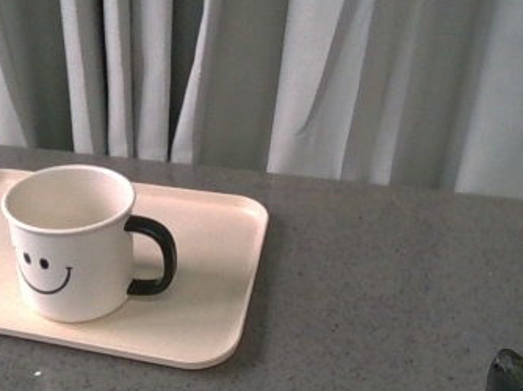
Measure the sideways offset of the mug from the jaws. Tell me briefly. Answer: Something like 9 cm left.
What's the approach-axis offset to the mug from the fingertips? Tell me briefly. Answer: About 28 cm, forward only.
